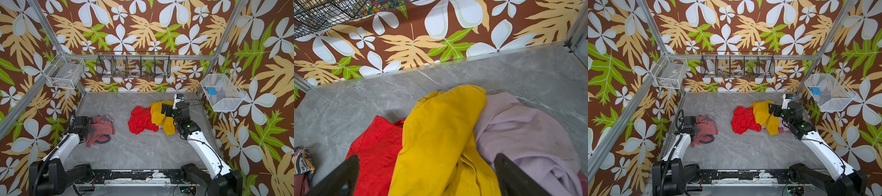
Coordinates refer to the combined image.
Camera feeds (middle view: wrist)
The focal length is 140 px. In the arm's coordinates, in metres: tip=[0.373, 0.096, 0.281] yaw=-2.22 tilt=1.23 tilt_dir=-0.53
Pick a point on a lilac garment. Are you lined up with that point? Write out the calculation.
Lilac garment: at (526, 131)
Spot straight below the gripper: (456, 192)
Gap right in the image ~ 0.126 m
Gap up in the image ~ 0.069 m
Image right, in the arm's axes = (cos(yaw), sin(yaw)) = (cos(-2.22), sin(-2.22)) = (-0.605, -0.797)
Image up, in the arm's axes = (-sin(yaw), cos(yaw)) = (0.797, -0.605)
Move = gap right * image right + gap up * image up = 0.126 * (-0.605, -0.797) + 0.069 * (0.797, -0.605) = (-0.021, -0.142) m
Target = tip + move = (0.373, 0.096) + (-0.021, -0.142) = (0.352, -0.046) m
Length of the move = sqrt((-0.021)**2 + (-0.142)**2) = 0.144 m
Lined up (within 0.02 m)? 0.144 >= 0.02, so no
